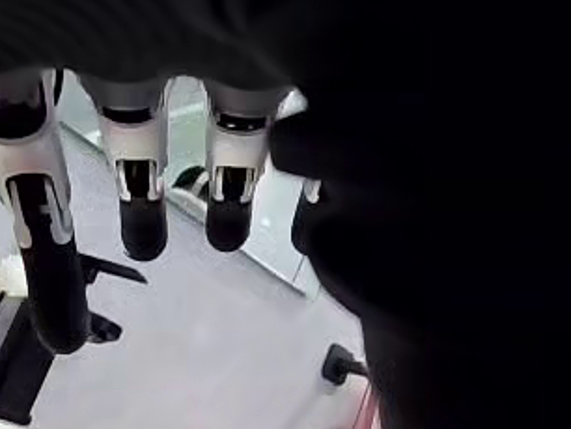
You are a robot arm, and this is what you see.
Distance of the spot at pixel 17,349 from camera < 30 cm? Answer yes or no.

no

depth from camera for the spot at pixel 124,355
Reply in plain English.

Roughly 60.5 cm from the viewpoint.

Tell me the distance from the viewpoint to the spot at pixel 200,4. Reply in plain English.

The camera is 6.0 cm from the spot at pixel 200,4.

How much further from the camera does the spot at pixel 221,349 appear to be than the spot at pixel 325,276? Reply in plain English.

The gap is 65.2 cm.

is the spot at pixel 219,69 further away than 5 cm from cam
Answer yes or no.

yes

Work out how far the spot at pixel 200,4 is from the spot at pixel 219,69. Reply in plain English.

Around 2.0 cm.

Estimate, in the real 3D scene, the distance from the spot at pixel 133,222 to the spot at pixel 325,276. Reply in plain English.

The distance is about 13.4 cm.

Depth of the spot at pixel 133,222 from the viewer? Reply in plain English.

Roughly 18.1 cm from the viewpoint.

